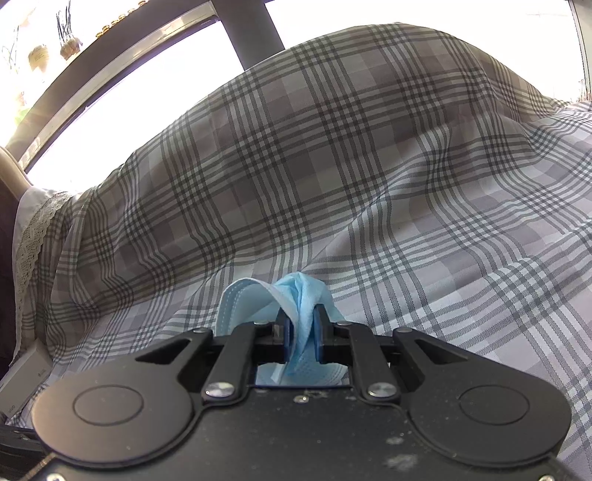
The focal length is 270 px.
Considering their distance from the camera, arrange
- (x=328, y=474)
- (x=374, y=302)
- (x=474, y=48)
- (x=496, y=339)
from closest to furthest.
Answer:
(x=328, y=474) < (x=496, y=339) < (x=374, y=302) < (x=474, y=48)

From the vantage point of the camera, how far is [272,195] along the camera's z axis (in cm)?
30.8

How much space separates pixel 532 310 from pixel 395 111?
0.240 m

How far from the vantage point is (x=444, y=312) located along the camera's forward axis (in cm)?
17.3

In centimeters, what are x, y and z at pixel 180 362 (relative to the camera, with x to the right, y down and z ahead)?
(-3.3, 3.2, 6.4)

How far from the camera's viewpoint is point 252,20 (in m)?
0.299

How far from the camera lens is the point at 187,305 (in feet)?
0.943

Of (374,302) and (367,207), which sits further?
(367,207)

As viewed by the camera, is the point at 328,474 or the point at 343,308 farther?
the point at 343,308

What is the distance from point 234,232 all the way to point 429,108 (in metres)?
0.274

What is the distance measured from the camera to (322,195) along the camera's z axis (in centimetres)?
30.3

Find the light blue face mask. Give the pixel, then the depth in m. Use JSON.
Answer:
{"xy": [296, 310], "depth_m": 0.118}

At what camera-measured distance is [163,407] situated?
0.046 metres

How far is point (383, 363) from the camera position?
0.068m

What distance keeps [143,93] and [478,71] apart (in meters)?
0.590

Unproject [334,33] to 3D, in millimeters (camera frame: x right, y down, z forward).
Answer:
(38, -256, 264)

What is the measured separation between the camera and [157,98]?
0.443 metres

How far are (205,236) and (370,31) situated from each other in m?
0.330
